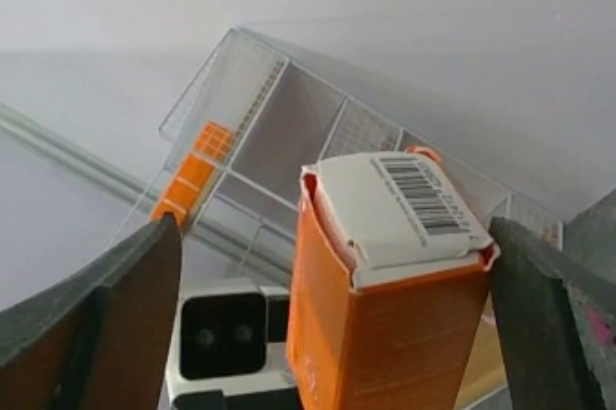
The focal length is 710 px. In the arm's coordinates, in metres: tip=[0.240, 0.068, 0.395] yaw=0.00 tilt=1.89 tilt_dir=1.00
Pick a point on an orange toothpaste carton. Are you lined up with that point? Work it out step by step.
Orange toothpaste carton: pixel (392, 259)
Spot straight below the gripper: (333, 237)
Offset right in the picture ≈ 0.008 m
Offset up in the picture ≈ -0.017 m
Picture right, in the arm's axes = (cos(yaw), sin(yaw)) = (cos(0.00), sin(0.00)) = (1.000, 0.000)
Picture up, in the arm's axes = (-sin(yaw), cos(yaw)) = (0.000, 1.000)
Move = offset right × picture right + offset up × picture up = 0.008 × (1.000, 0.000) + (-0.017) × (0.000, 1.000) = (0.008, -0.017) m
Target = tip + move = (0.240, 0.068) + (0.008, -0.017) = (0.248, 0.051) m
Length of the move = √(0.008² + (-0.017)²) = 0.019 m
Lined up (within 0.02 m)? 0.019 < 0.02, so yes
